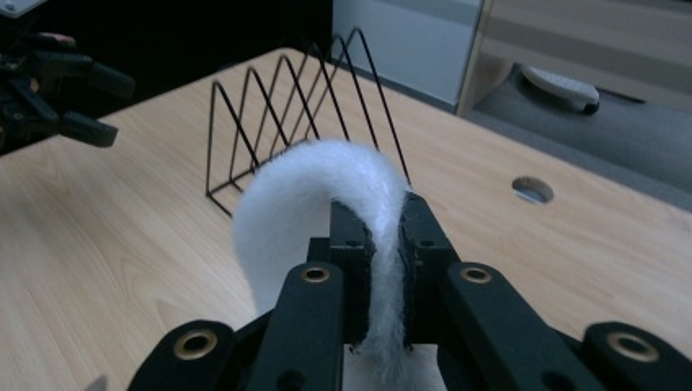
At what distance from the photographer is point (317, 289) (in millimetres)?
66

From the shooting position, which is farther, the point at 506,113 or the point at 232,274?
the point at 506,113

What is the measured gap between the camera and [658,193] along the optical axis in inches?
49.78

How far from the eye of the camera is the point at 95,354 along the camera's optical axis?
287 mm

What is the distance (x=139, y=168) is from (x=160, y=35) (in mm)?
1235

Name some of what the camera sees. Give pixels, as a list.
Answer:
- white fabric [302, 196]

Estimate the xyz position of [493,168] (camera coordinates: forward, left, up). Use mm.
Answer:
(466, -195, 35)

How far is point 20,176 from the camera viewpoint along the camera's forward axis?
0.44 metres

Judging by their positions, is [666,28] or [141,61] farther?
[141,61]

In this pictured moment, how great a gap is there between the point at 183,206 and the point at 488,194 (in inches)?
14.28

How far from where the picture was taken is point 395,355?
0.09m

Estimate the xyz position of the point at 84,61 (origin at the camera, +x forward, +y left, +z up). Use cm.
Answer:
(35.3, 26.2, 13.5)

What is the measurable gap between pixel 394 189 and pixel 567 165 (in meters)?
0.47

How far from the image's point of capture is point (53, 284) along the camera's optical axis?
333 millimetres

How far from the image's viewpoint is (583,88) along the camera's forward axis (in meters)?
1.59

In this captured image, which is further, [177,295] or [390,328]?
[177,295]

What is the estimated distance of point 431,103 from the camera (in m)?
1.63

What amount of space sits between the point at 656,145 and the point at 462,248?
1627 mm
